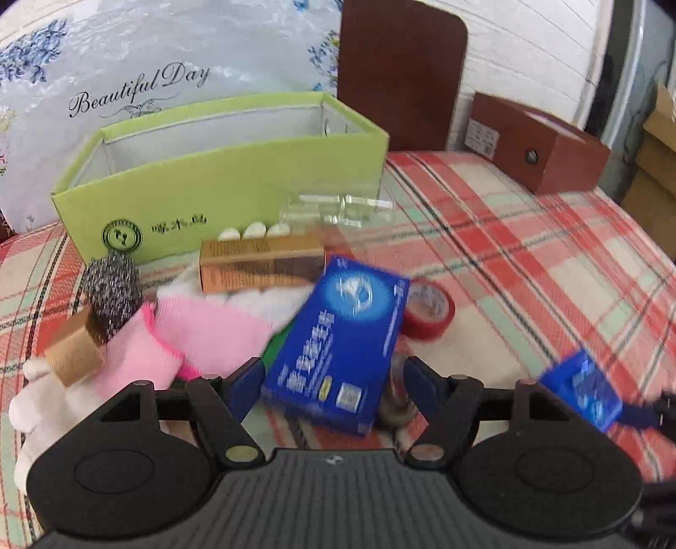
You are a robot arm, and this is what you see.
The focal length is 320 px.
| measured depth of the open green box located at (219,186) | 216 mm |
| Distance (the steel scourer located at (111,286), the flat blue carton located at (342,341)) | 159 mm |
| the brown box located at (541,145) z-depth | 348 mm |
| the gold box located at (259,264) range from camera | 198 mm |
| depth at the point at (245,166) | 213 mm |
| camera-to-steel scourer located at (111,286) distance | 175 mm |
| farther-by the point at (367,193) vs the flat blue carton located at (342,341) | 109 mm |
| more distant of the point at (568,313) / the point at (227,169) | The point at (568,313) |
